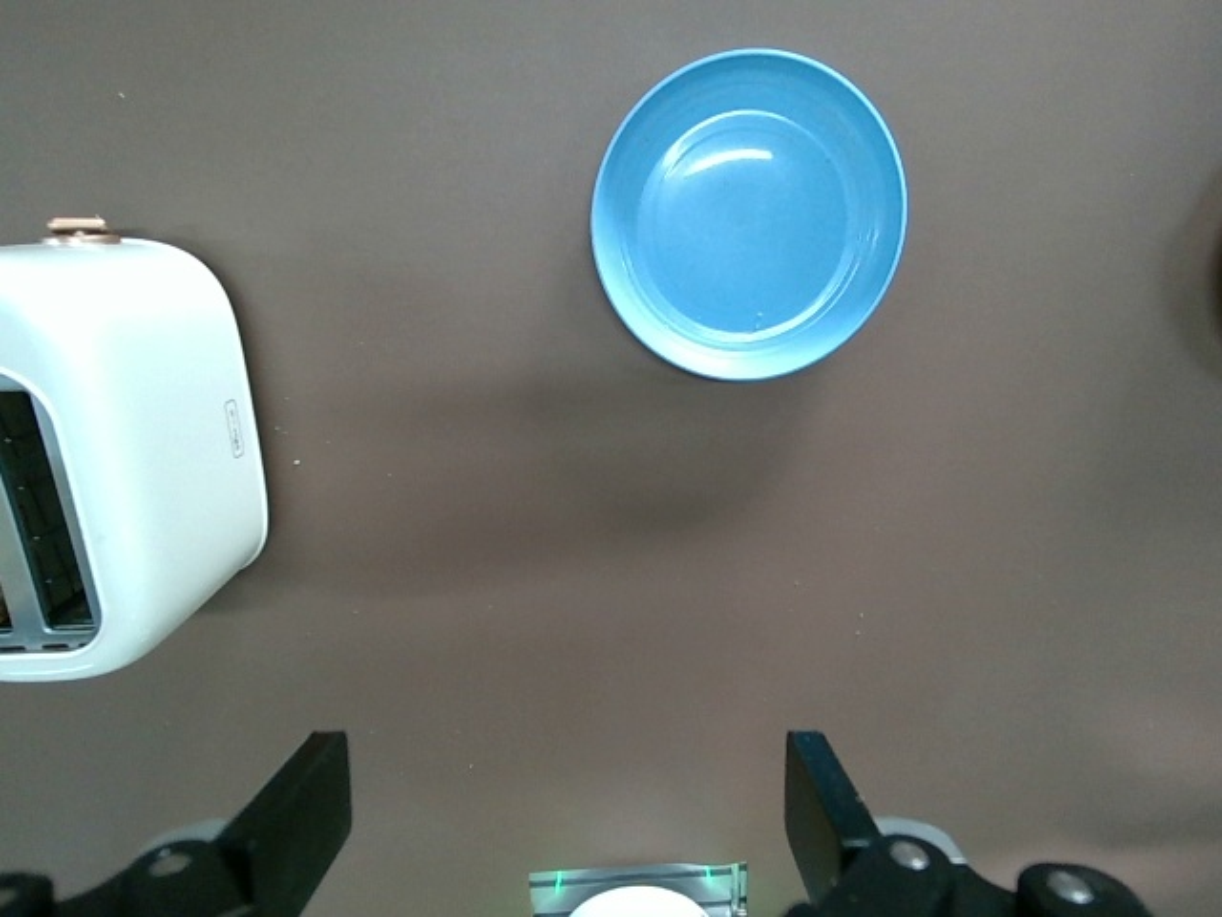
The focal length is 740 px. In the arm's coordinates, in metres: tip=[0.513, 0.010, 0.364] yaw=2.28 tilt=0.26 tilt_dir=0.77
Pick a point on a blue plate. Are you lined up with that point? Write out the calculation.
Blue plate: pixel (749, 218)
Spot straight below the gripper: (593, 374)
Gap right in the image ~ 0.105 m
Gap up in the image ~ 0.101 m
Image right, in the arm's axes = (cos(yaw), sin(yaw)) = (cos(2.28), sin(2.28)) = (-0.651, 0.759)
Image up, in the arm's axes = (-sin(yaw), cos(yaw)) = (-0.759, -0.651)
Move = gap right * image right + gap up * image up = 0.105 * (-0.651, 0.759) + 0.101 * (-0.759, -0.651) = (-0.145, 0.014) m
Target = tip + move = (0.513, 0.010) + (-0.145, 0.014) = (0.368, 0.024) m
Distance to move = sqrt((-0.145)**2 + 0.014**2) = 0.146 m
Lined up (within 0.02 m)? 0.146 >= 0.02, so no
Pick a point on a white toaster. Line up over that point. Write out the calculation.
White toaster: pixel (134, 491)
Spot straight below the gripper: (593, 374)
Gap right in the image ~ -0.233 m
Gap up in the image ~ -0.019 m
Image right, in the arm's axes = (cos(yaw), sin(yaw)) = (cos(2.28), sin(2.28)) = (-0.651, 0.759)
Image up, in the arm's axes = (-sin(yaw), cos(yaw)) = (-0.759, -0.651)
Move = gap right * image right + gap up * image up = -0.233 * (-0.651, 0.759) + (-0.019) * (-0.759, -0.651) = (0.166, -0.164) m
Target = tip + move = (0.513, 0.010) + (0.166, -0.164) = (0.679, -0.154) m
Distance to move = sqrt(0.166**2 + (-0.164)**2) = 0.233 m
Lined up before the move (within 0.02 m)? 0.233 >= 0.02, so no
